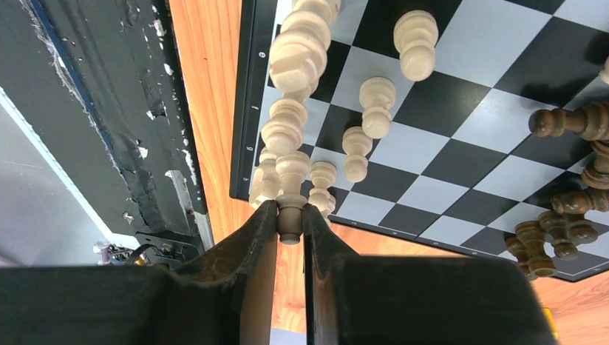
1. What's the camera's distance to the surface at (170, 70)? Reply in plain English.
That's 17.5 cm.
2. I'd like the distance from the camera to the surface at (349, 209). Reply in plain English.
22.2 cm, roughly.
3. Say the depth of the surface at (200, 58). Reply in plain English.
Looks like 16.5 cm.
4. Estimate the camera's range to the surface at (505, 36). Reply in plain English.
The surface at (505, 36) sits about 11.8 cm away.
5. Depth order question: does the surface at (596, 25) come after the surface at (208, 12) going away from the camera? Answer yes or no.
No
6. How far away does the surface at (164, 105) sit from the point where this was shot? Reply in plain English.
I'd estimate 19.6 cm.
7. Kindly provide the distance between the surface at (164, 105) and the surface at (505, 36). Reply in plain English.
My estimate is 18.1 cm.
